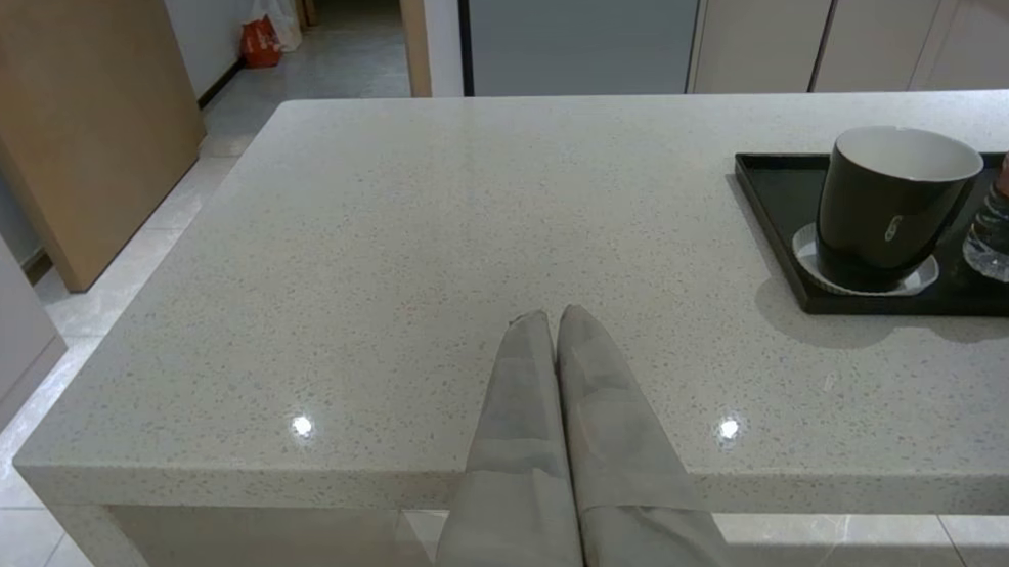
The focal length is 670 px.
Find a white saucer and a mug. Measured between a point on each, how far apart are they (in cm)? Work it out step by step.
White saucer: at (925, 273), depth ≈ 50.1 cm
Mug: at (903, 171), depth ≈ 45.9 cm
Offset in the image plane ≈ 7.8 cm
Depth offset = 50.1 - 45.9 = 4.2 cm
Distance = sqrt(offset in the image plane^2 + depth offset^2) = sqrt(7.8^2 + 4.2^2) = 8.9 cm
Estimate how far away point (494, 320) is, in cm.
48.9
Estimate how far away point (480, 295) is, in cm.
51.5
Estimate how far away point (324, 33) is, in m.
4.058
